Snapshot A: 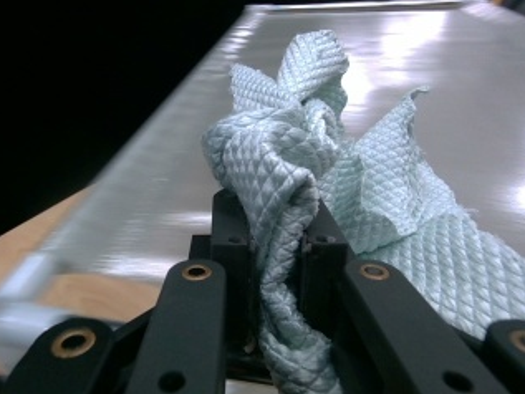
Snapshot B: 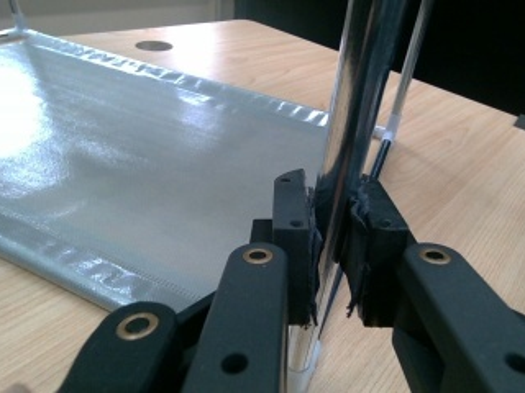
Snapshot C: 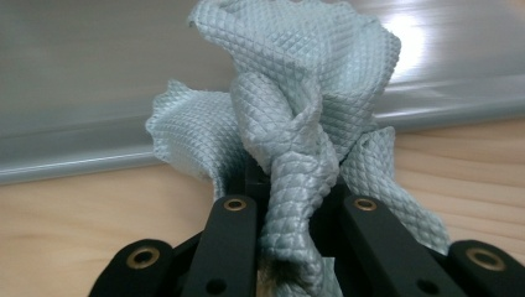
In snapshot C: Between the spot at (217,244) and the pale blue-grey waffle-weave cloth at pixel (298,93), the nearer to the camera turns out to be the spot at (217,244).
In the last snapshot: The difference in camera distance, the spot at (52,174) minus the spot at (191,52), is -4.1 centimetres.
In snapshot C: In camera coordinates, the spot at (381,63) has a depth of 9.1 centimetres.
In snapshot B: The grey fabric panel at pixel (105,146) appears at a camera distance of 28.8 centimetres.
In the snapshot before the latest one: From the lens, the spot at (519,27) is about 76.3 centimetres away.
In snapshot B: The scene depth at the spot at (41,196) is 23.6 centimetres.
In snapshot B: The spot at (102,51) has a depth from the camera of 46.0 centimetres.
